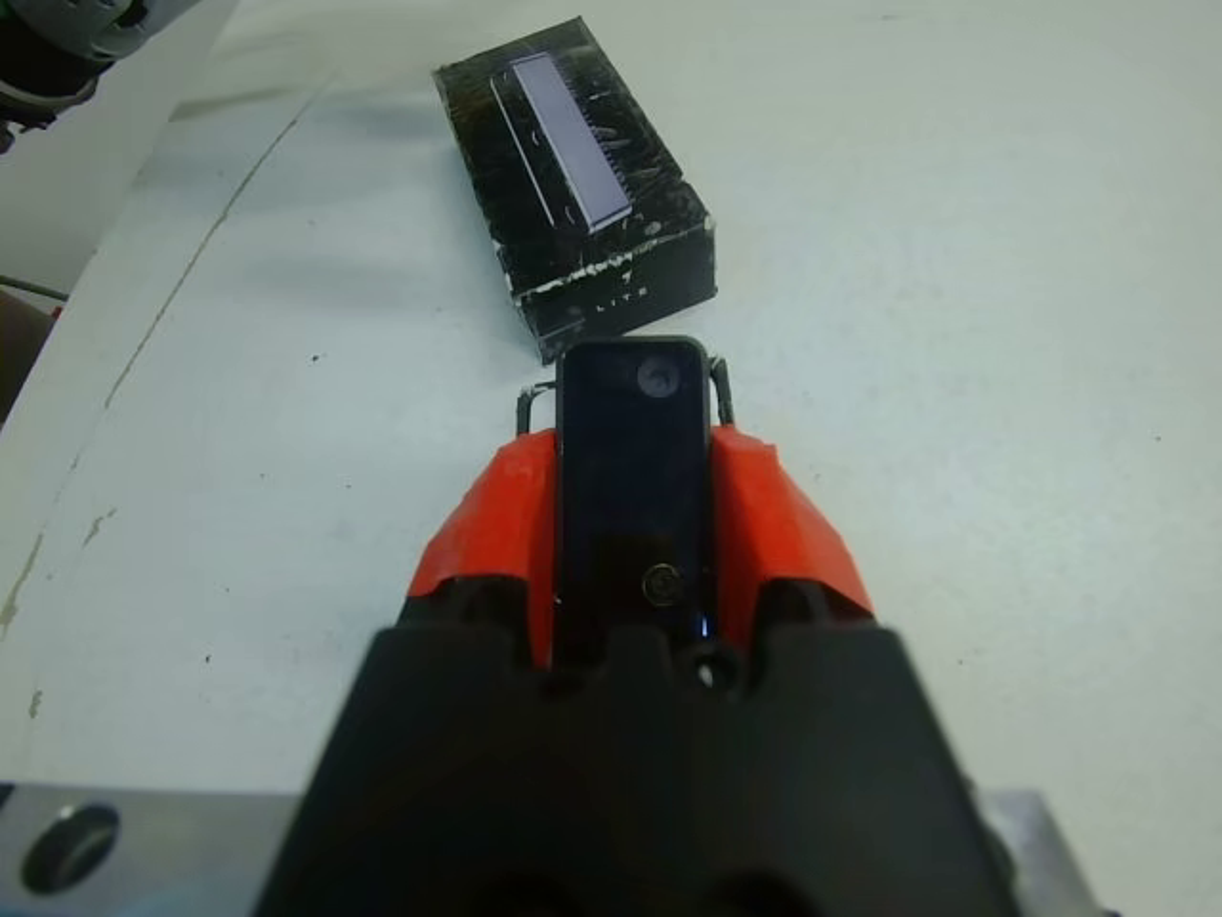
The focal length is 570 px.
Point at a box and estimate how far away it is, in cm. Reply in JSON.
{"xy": [600, 228], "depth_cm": 14.0}
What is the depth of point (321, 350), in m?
0.17
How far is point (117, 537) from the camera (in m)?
0.16
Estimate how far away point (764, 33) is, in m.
0.20
